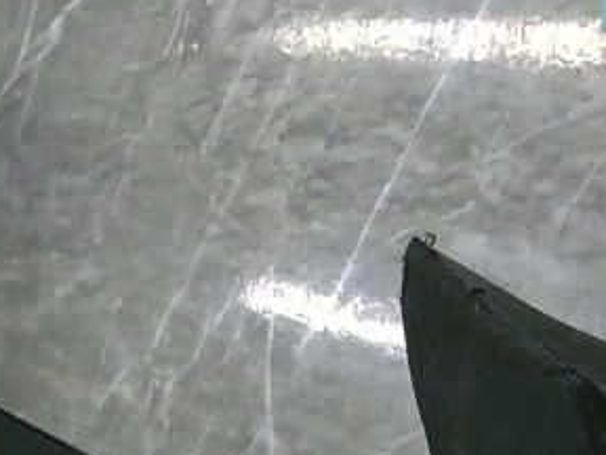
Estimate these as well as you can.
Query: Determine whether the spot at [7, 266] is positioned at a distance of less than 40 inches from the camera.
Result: Yes.
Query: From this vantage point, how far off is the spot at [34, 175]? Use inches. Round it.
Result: Roughly 21 inches.
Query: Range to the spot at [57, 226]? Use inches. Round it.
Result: Roughly 20 inches.
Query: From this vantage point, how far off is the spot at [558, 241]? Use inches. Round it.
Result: Roughly 14 inches from the viewpoint.
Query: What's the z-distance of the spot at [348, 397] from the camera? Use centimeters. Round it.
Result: Estimated at 41 centimeters.
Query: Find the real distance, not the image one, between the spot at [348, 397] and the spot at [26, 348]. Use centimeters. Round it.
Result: 24 centimeters
